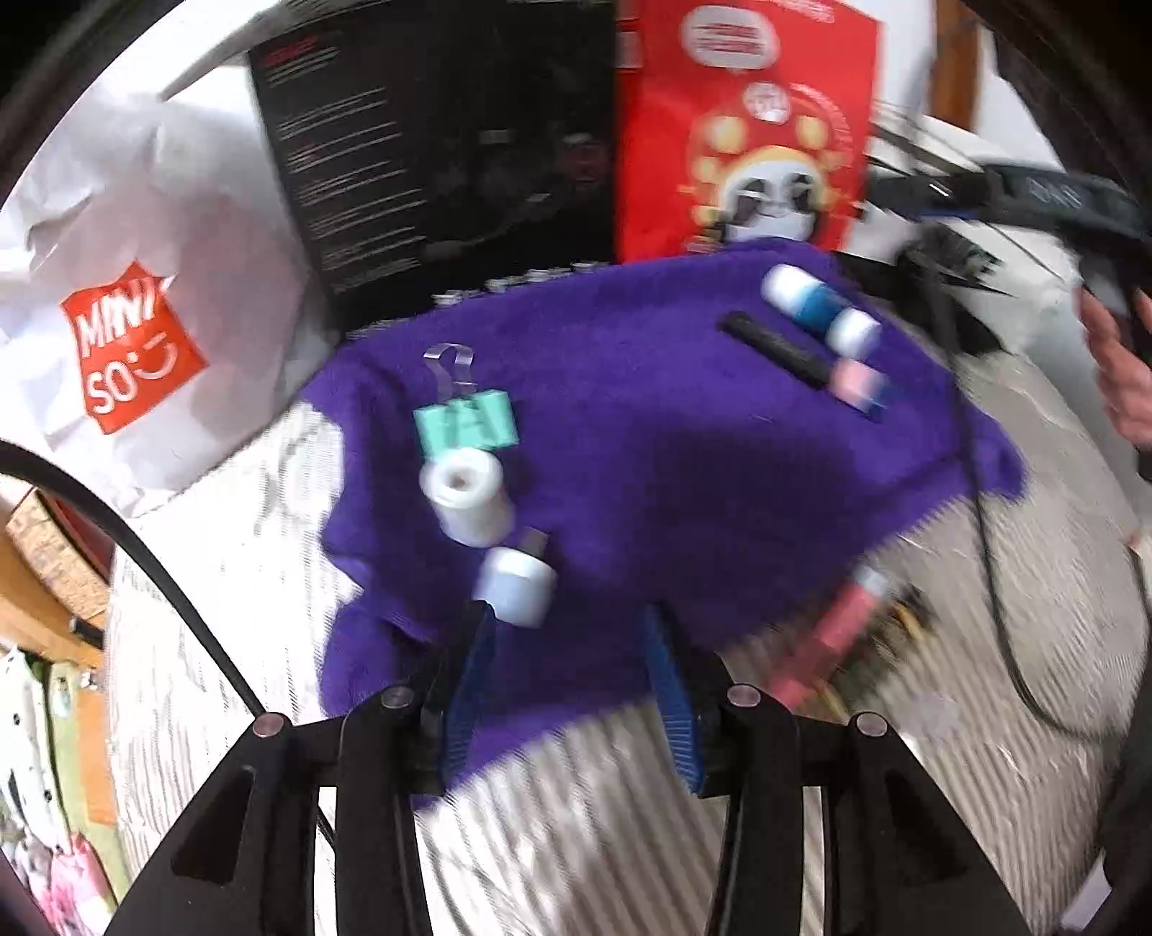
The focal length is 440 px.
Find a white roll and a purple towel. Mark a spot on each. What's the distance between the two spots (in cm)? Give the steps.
White roll: at (461, 485), depth ≈ 16.7 cm
Purple towel: at (682, 469), depth ≈ 20.1 cm
Offset across the image ≈ 9.4 cm
Depth offset = 20.1 - 16.7 = 3.4 cm
Distance = √(offset across the image² + depth offset²) = √(9.4² + 3.4²) = 10.0 cm
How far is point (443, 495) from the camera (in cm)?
16.4
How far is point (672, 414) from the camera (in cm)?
21.9
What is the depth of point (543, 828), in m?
0.126
